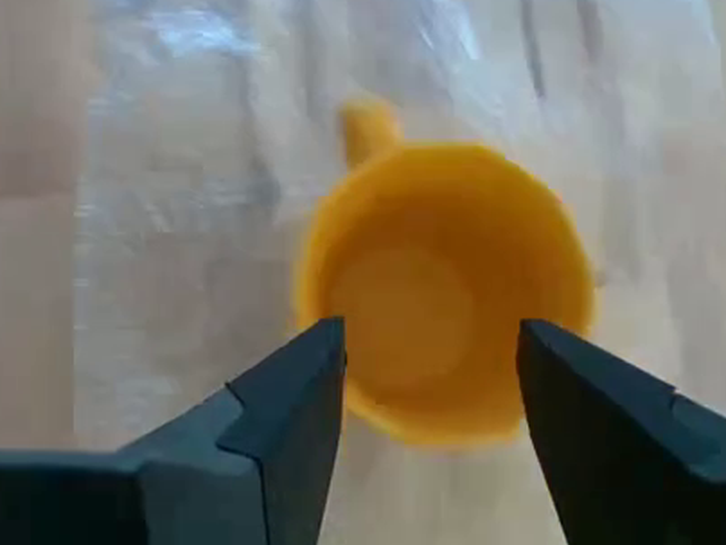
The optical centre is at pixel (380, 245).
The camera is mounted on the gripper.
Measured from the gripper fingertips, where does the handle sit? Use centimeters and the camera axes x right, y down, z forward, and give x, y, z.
(-1.6, -7.8, 17.4)

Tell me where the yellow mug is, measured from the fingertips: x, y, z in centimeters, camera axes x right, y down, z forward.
(2.3, -0.3, 14.1)

